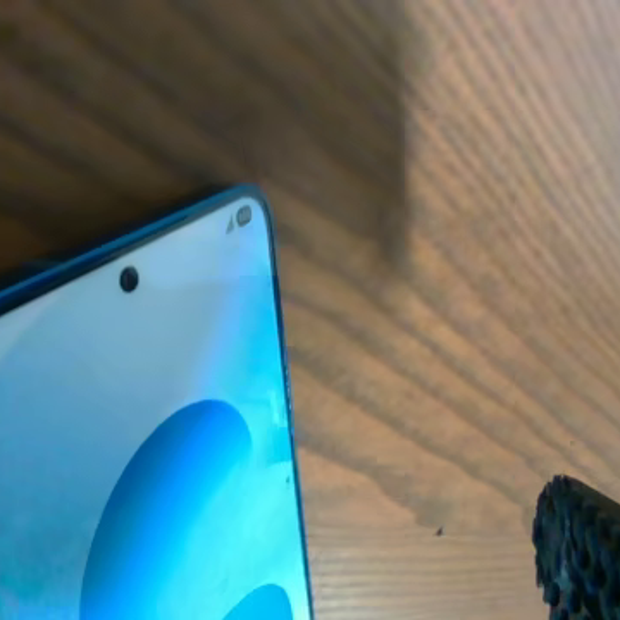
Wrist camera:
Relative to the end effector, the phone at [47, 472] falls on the left.
